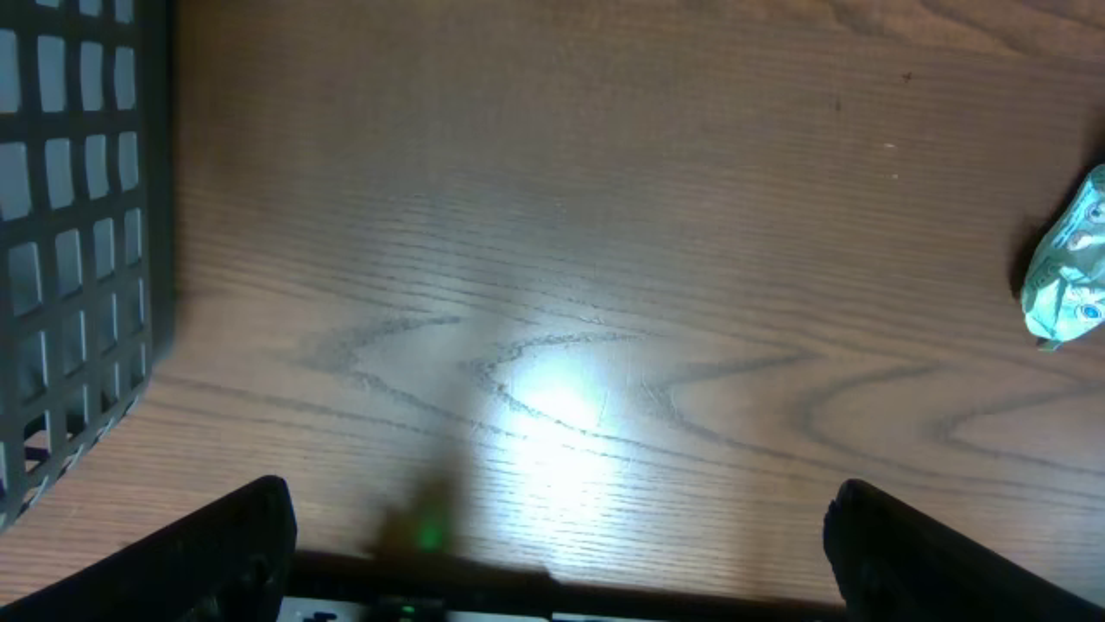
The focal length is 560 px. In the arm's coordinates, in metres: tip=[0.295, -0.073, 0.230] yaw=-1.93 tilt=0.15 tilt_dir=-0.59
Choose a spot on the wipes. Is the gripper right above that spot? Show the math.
Wipes: pixel (1071, 260)
Where the gripper would land: (542, 243)
Gap right in the image ≈ 0.292 m
Gap up in the image ≈ -0.002 m
Image right, in the arm's axes = (cos(yaw), sin(yaw)) = (cos(-1.93), sin(-1.93)) = (-0.352, -0.936)
Image up, in the arm's axes = (-sin(yaw), cos(yaw)) = (0.936, -0.352)
Move = gap right · image right + gap up · image up = 0.292 · (-0.352, -0.936) + (-0.002) · (0.936, -0.352) = (-0.105, -0.273) m
Goal = tip + move = (0.295, -0.073) + (-0.105, -0.273) = (0.190, -0.346) m
Length of the move = √((-0.105)² + (-0.273)²) = 0.292 m
Lined up (within 0.02 m)? 0.292 ≥ 0.02, so no
